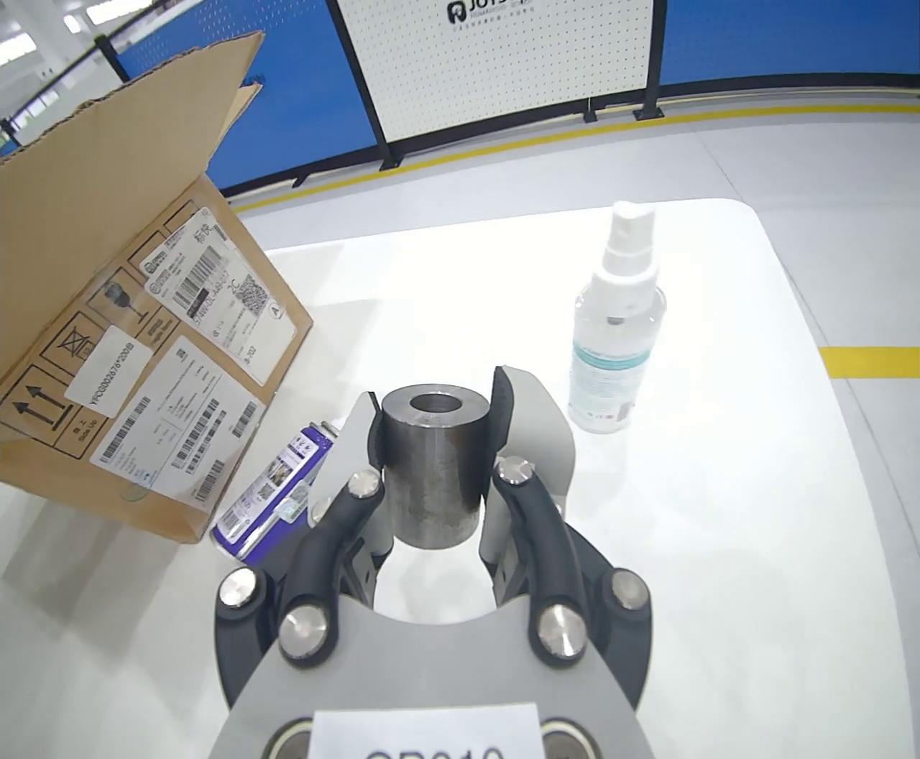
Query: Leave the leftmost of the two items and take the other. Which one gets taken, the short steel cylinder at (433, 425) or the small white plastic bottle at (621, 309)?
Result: the small white plastic bottle
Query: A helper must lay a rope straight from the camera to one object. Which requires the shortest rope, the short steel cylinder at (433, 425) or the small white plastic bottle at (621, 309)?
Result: the short steel cylinder
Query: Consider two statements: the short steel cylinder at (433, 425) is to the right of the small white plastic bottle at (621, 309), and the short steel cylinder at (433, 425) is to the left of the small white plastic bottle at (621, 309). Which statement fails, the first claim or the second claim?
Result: the first claim
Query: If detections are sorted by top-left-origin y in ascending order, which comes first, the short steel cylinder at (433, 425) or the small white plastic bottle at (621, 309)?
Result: the small white plastic bottle
